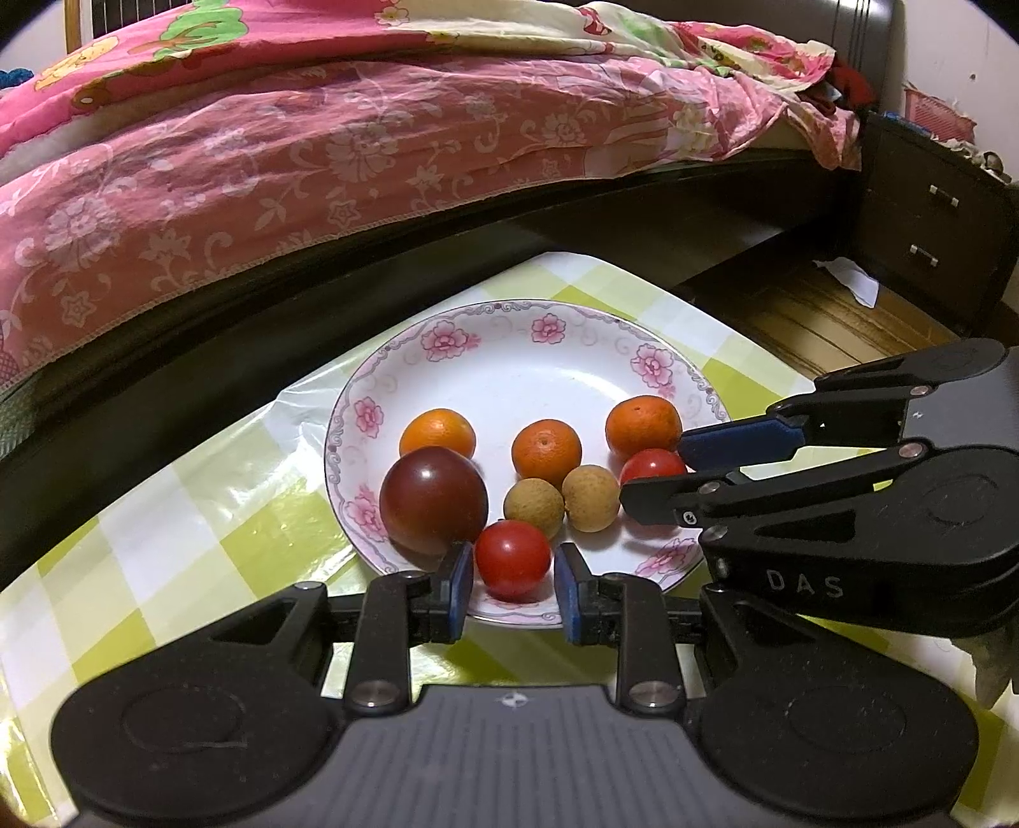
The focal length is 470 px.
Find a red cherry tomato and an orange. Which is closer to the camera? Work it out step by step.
Red cherry tomato: at (511, 550), depth ≈ 16.1 cm
Orange: at (440, 427), depth ≈ 19.7 cm
Compare the depths: 16.1 < 19.7
Closer: red cherry tomato
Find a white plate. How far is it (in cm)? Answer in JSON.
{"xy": [514, 364], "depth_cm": 25.9}
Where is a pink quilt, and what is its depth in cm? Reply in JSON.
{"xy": [444, 107], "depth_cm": 23.9}
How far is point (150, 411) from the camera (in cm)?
20.1
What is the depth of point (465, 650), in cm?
17.0
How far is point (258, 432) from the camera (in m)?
0.23
